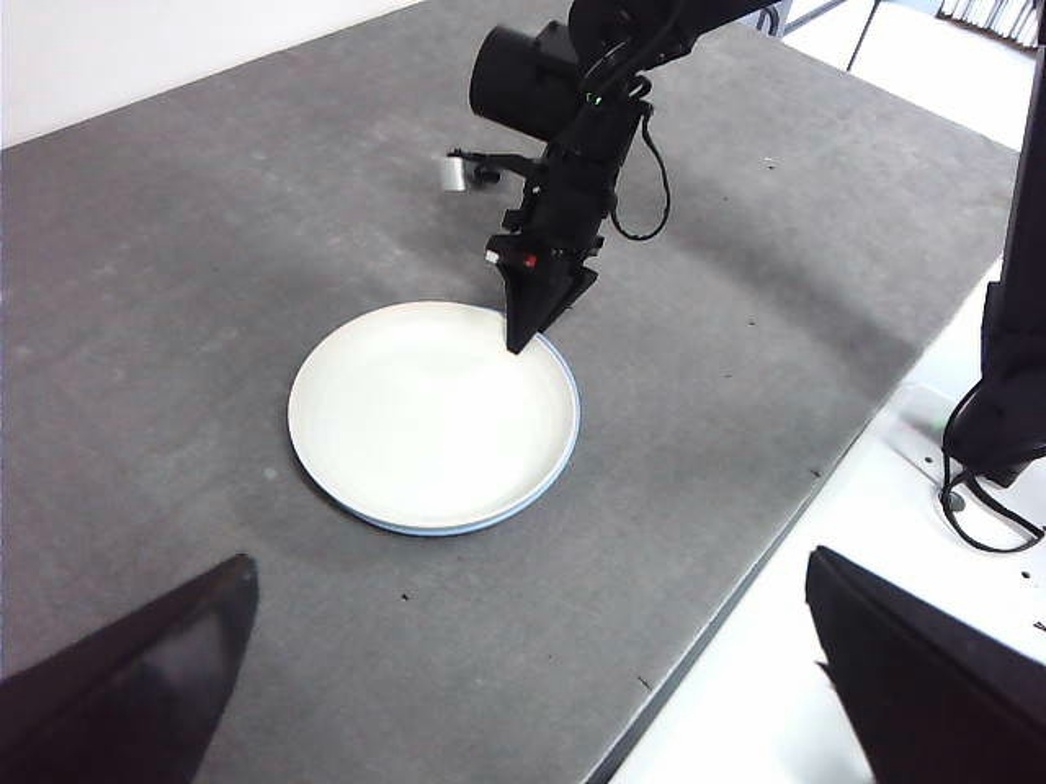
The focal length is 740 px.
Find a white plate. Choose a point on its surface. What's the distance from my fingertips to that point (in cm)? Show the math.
Where the fingertips would meet: pixel (541, 570), depth ≈ 12.3 cm
White plate: pixel (433, 432), depth ≈ 55.5 cm
Forward = object depth − fingertip depth = 55.5 − 12.3 = 43.2 cm
Right of the fingertips ≈ -7.7 cm
Down from the fingertips ≈ 0.0 cm
Distance = √(forward² + right² + down²) = √(43.2² + (-7.7)² + 0.0²) = 43.9 cm
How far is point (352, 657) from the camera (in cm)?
45.2
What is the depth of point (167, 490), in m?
0.512
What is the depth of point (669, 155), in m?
0.834
